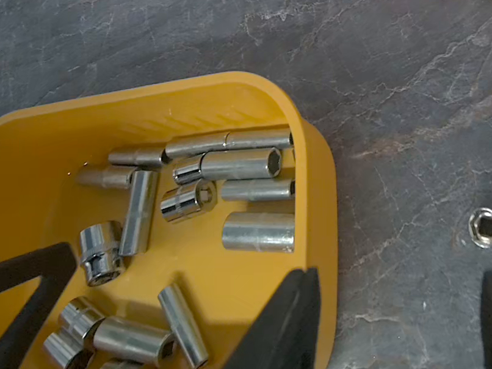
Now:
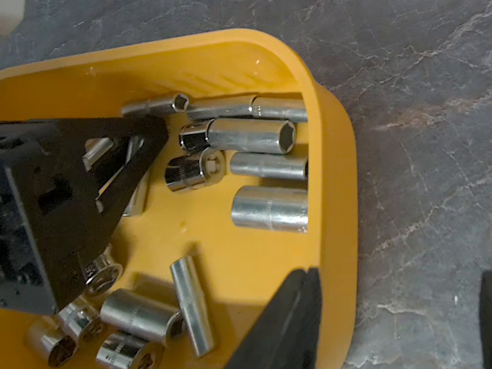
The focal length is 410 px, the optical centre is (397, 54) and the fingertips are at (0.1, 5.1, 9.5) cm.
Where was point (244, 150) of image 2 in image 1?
[234, 178]
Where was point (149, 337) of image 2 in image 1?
[142, 359]
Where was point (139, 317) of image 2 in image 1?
[131, 342]
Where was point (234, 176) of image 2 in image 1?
[224, 203]
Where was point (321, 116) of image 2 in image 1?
[306, 146]
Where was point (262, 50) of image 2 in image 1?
[253, 89]
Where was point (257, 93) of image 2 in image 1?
[247, 127]
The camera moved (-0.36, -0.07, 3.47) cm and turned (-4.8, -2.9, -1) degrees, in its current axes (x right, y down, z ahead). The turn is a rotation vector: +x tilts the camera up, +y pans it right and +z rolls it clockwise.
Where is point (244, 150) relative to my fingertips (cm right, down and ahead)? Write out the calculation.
In image 1: (234, 178)
Lens distortion: small
With the camera's turn undone = (234, 178) rotated by (4.8, 2.9, 1) degrees = (259, 137)
Shift in x = 259 - 244 = 15 px
Pixels from centre = 259 - 397 = -138 px
Depth = (focal length * move right - pixels from centre * move ahead) / shift = (410 * (-0.36) - (-138) * 3.47) / 15 = (-147.6 - (-478.86)) / 15 = 331.26 / 15 = 22.1 cm
Right of the camera: about -8.2 cm
Down from the camera: about 4.8 cm
From the fingertips = (right, down, depth) - fingertips = (-8.2, 4.8, 22.1) - (0.1, 5.1, 9.5) = (-8.3, -0.3, 12.6) cm
Between the fingers? no
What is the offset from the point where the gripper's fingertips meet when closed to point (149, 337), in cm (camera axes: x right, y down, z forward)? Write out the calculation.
In image 1: (142, 359)
Lens distortion: small
With the camera's turn undone = (142, 359) rotated by (4.8, 2.9, 1) degrees = (178, 297)
Shift in y = 297 - 337 = -40 px
Pixels from centre = 297 - 54 = 243 px
Depth = (focal length * move down - pixels from centre * move ahead) / shift = (410 * (-0.07) - 243 * 3.47) / (-40) = (-28.7 - 843.21) / (-40) = -871.91 / (-40) = 21.8 cm
Right of the camera: about -13.2 cm
Down from the camera: about 14.1 cm
From the fingertips = (right, down, depth) - fingertips = (-13.2, 14.1, 21.8) - (0.1, 5.1, 9.5) = (-13.3, 9.0, 12.3) cm
Between the fingers? no
